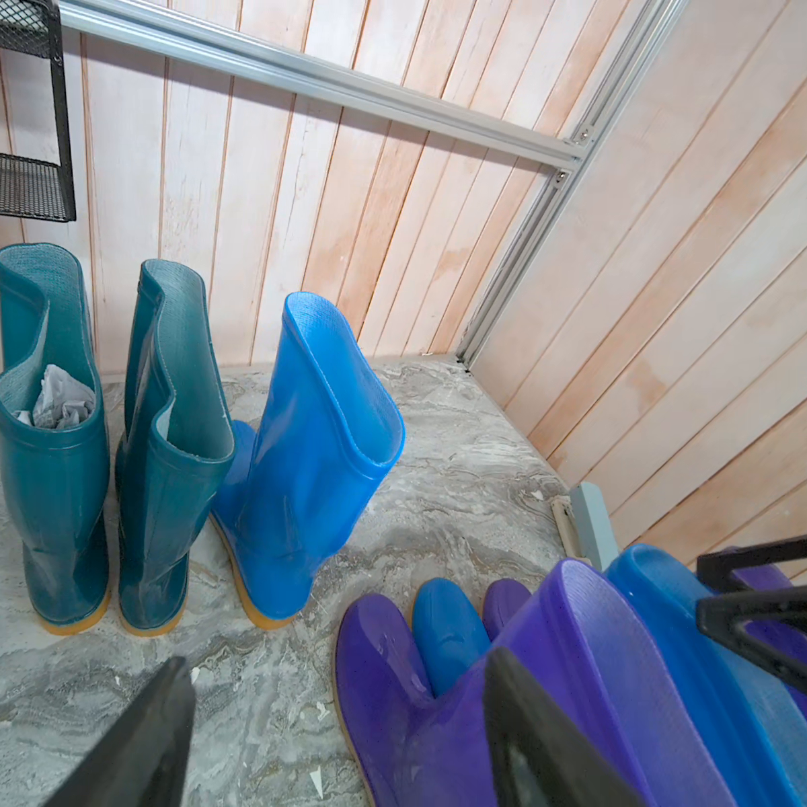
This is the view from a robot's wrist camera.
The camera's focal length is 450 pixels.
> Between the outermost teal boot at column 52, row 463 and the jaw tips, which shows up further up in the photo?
The outermost teal boot at column 52, row 463.
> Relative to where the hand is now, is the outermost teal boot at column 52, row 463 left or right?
Left.
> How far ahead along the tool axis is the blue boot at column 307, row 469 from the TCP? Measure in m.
Around 0.202 meters.
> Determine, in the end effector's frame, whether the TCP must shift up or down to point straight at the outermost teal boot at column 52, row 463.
Down.
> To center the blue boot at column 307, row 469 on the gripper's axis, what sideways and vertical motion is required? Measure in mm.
22 millimeters left, then 87 millimeters down.
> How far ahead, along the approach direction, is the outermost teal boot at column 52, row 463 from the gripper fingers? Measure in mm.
Around 128 millimeters.
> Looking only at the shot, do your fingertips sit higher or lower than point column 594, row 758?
Higher.
